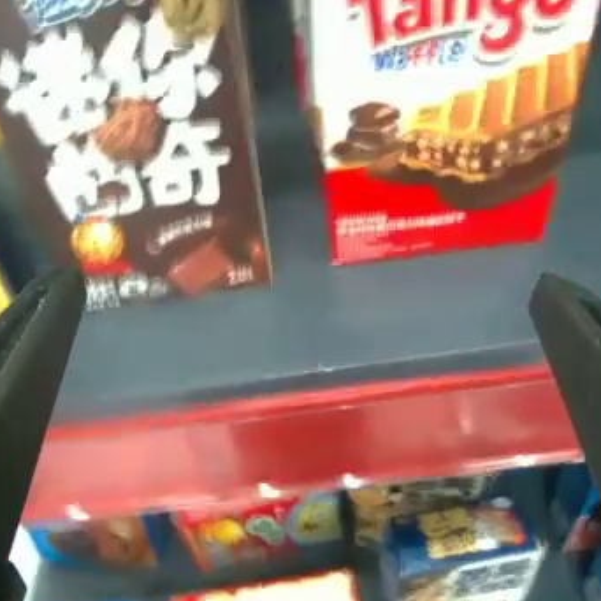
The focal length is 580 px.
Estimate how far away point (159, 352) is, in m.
0.24
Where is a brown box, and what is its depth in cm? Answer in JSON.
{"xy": [111, 74], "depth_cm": 19.3}
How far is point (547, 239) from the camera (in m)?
0.27
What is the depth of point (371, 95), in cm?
21.5
